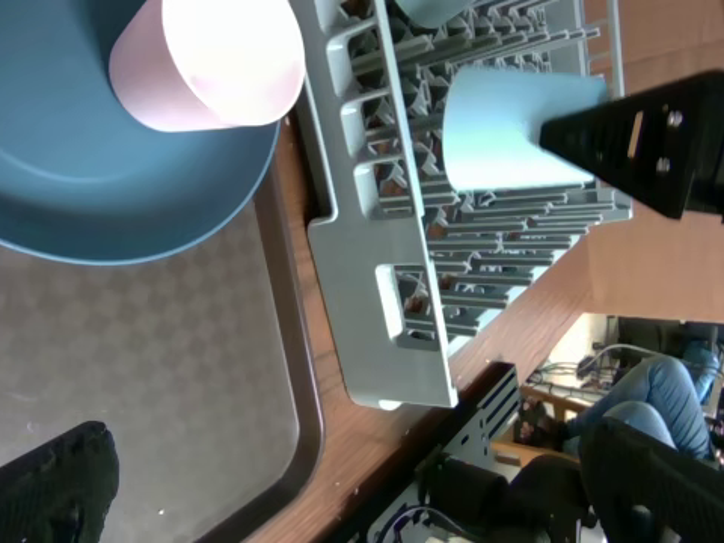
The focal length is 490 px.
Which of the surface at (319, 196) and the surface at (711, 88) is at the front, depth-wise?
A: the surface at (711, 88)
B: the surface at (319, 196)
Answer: A
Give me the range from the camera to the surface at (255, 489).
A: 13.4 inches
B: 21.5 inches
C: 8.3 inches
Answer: A
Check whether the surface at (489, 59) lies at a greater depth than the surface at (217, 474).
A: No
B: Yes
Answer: B
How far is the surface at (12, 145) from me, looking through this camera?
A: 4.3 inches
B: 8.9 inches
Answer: B
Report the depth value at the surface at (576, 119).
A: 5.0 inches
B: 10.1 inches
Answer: B
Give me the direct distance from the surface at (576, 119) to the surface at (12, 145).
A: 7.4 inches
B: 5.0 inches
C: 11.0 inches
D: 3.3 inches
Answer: C
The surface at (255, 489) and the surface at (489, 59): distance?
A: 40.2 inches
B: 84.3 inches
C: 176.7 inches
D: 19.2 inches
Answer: D
